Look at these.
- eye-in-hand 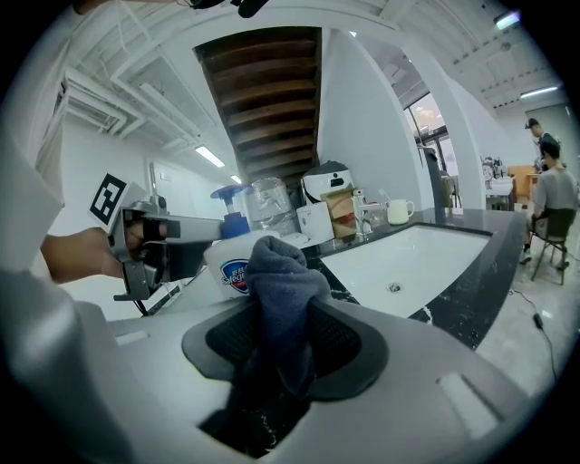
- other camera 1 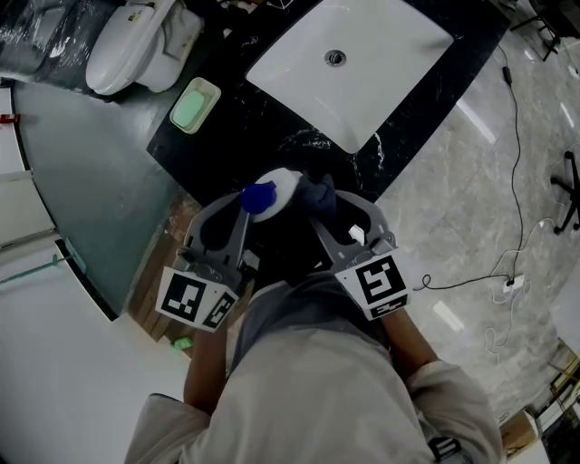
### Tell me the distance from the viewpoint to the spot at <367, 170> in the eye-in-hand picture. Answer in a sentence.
The spot at <367, 170> in the eye-in-hand picture has a depth from the camera of 1188 mm.

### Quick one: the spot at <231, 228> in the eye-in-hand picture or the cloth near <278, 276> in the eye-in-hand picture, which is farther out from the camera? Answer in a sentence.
Of the cloth near <278, 276> in the eye-in-hand picture and the spot at <231, 228> in the eye-in-hand picture, the one with the larger depth is the spot at <231, 228> in the eye-in-hand picture.

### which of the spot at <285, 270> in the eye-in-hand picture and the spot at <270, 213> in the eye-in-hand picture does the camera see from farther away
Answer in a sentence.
Of the spot at <285, 270> in the eye-in-hand picture and the spot at <270, 213> in the eye-in-hand picture, the more distant from the viewpoint is the spot at <270, 213> in the eye-in-hand picture.

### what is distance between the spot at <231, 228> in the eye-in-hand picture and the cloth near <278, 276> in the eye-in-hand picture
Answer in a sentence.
The spot at <231, 228> in the eye-in-hand picture and the cloth near <278, 276> in the eye-in-hand picture sit about 74 mm from each other.

